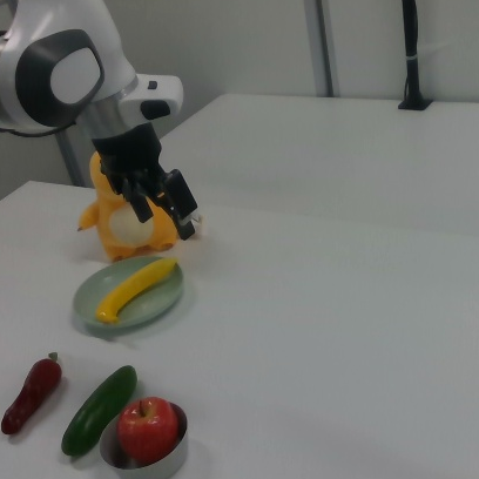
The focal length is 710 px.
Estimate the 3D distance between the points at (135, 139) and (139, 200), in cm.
14.4
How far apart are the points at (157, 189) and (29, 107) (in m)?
0.221
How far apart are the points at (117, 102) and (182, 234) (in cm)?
19.5
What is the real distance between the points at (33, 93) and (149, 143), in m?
0.187
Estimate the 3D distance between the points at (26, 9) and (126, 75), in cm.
12.7
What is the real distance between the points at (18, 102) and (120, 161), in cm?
17.2
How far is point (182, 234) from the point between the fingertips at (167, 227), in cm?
5.2
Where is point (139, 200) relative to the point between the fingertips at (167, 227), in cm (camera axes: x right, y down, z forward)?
-4.0, -3.7, 0.6
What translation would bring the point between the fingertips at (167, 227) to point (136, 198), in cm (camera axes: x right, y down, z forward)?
-4.3, -3.9, 0.3
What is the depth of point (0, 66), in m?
0.702
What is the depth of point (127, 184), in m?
0.921
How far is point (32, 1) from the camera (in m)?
0.729
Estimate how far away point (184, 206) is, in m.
0.901
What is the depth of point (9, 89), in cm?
70.1
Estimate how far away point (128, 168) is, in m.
0.869
